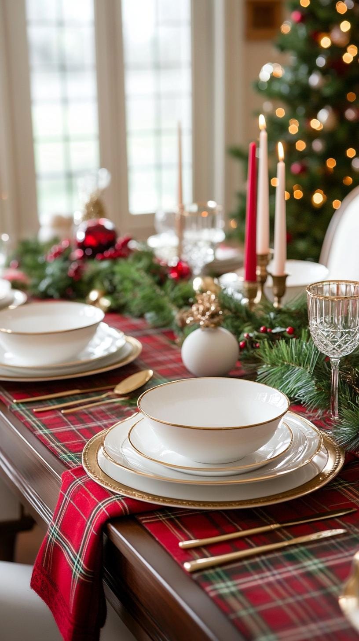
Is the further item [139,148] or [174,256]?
[139,148]

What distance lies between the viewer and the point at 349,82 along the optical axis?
330 cm

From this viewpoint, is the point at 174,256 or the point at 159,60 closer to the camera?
the point at 174,256

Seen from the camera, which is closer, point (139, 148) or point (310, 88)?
point (310, 88)

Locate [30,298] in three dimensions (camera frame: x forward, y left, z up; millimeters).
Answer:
(1684, 359, 53)

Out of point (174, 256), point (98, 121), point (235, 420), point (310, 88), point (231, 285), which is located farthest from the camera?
point (98, 121)

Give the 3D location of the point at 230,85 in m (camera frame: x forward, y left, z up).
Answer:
(4.42, -0.32, 1.48)

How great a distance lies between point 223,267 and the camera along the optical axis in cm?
175

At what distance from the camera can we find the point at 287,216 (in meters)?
3.37

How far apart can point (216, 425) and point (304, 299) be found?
0.44 meters

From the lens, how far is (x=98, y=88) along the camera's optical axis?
13.6 ft

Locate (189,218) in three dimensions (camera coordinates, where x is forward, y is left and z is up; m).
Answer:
(1.50, -0.02, 0.22)

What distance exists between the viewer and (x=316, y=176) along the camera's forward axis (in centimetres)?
332

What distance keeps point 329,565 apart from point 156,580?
15 cm

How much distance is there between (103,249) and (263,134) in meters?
0.77

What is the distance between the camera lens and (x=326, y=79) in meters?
3.31

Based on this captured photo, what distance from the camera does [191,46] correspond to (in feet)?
14.3

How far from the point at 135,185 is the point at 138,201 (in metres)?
0.10

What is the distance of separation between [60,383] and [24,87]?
328 centimetres

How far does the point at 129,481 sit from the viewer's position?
0.72 metres

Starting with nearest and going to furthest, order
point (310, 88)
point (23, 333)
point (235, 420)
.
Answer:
point (235, 420)
point (23, 333)
point (310, 88)

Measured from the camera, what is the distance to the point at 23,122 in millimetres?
4012

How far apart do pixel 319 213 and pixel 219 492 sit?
291cm
